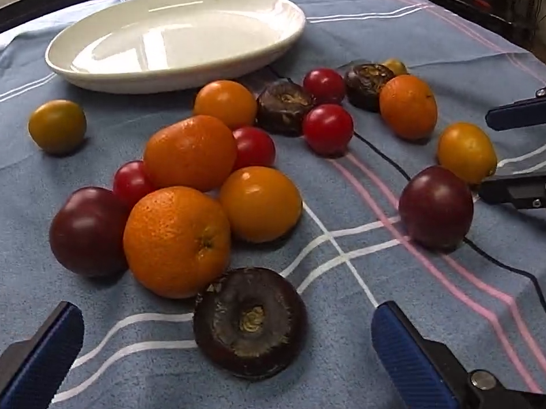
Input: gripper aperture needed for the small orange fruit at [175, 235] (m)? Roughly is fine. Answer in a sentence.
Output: Measured across, the small orange fruit at [175, 235] comes to 0.04 meters.
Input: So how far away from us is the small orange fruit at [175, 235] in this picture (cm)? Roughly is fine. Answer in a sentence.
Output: The small orange fruit at [175, 235] has a depth from the camera of 13 centimeters.
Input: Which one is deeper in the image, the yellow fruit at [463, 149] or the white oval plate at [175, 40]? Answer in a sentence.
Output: Depth comparison of the white oval plate at [175, 40] and the yellow fruit at [463, 149]: the farther is the white oval plate.
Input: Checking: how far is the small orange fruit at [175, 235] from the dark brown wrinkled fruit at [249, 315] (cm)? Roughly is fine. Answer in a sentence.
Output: Measured in 3D, the distance from the small orange fruit at [175, 235] to the dark brown wrinkled fruit at [249, 315] is 4 centimeters.
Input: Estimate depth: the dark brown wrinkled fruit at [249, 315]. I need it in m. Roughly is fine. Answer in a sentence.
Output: The distance between the lens and the dark brown wrinkled fruit at [249, 315] is 0.12 meters.
